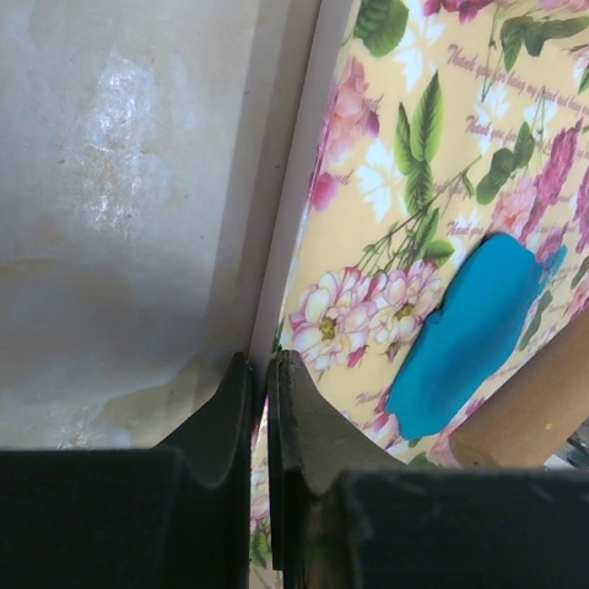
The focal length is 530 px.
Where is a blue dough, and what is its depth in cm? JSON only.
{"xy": [465, 344], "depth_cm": 22.8}
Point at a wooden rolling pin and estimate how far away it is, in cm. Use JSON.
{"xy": [541, 405], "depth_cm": 20.0}
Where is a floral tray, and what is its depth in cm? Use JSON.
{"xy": [512, 123], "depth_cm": 18.5}
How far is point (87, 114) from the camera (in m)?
0.097
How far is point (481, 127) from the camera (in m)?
0.174
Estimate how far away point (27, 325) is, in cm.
10.7
